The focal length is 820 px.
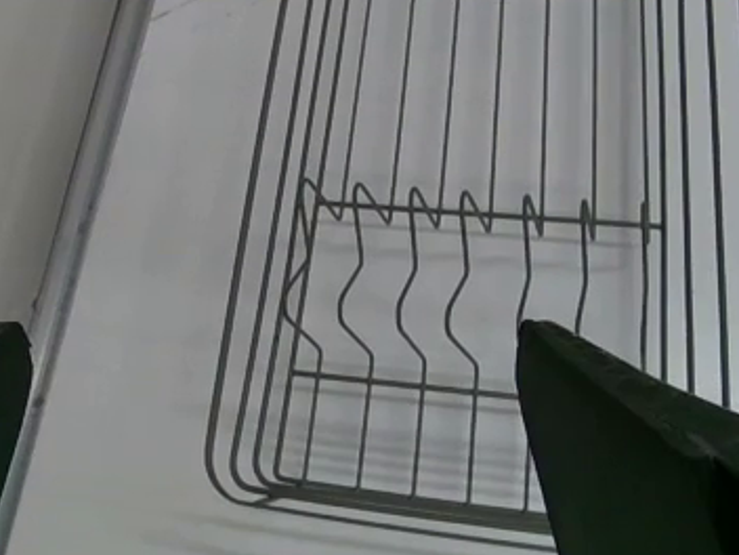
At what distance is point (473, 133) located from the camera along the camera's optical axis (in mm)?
545

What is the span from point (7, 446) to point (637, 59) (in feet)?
1.700

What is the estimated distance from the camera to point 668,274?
509mm

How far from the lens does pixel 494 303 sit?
1.664 feet

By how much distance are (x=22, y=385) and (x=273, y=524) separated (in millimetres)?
351

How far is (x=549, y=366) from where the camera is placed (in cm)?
13.1

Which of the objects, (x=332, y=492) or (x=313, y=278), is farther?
(x=313, y=278)

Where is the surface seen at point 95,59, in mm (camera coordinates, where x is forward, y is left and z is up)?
(611, 211, 167)

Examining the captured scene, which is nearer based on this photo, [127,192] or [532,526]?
[532,526]

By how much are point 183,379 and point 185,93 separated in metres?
0.205

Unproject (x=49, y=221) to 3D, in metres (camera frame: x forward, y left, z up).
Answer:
(0.571, 0.230, 0.040)

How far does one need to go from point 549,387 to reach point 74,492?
420 millimetres

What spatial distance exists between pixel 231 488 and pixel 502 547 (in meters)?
0.156

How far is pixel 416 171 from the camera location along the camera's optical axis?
1.763 ft

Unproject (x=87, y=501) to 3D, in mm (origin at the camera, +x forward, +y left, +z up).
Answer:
(479, 168, -133)

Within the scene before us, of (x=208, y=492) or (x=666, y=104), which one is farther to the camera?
(x=666, y=104)

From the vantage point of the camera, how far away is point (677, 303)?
1.651ft

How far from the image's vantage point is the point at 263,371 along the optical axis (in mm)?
501

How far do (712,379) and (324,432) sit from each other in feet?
0.736

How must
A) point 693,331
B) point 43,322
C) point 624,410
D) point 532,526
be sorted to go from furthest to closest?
point 43,322
point 693,331
point 532,526
point 624,410

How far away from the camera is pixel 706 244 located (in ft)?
1.688

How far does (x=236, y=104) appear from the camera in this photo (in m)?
0.565

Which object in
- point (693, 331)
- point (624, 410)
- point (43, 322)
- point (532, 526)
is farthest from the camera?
point (43, 322)
